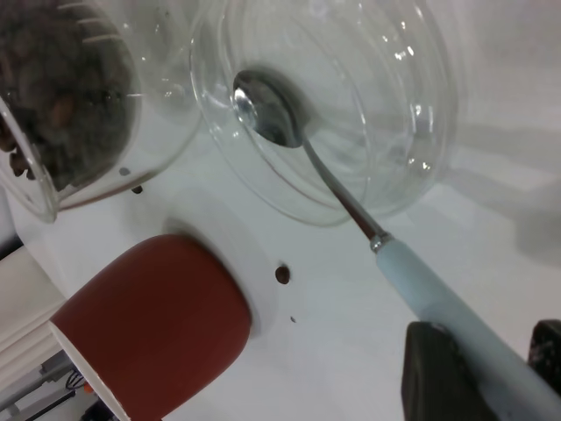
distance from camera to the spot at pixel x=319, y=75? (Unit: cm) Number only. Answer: 16.6
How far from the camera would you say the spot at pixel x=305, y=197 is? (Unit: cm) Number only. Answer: 20.9
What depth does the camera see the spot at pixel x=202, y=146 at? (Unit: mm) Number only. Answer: 247
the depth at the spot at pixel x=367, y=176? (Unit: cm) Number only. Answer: 17.6
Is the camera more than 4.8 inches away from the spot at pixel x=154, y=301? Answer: yes
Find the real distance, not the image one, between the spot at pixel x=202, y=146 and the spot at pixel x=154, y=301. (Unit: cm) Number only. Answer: 8.8
